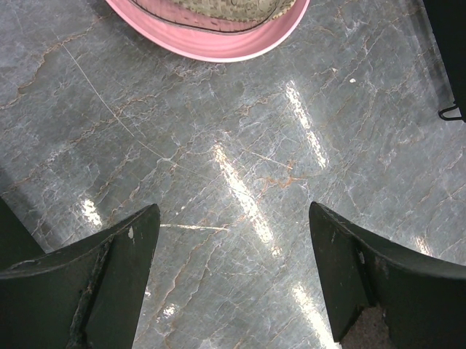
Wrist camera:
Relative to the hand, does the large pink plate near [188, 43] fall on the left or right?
left

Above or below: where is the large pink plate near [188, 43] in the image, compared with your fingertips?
above

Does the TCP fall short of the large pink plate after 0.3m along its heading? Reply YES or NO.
NO

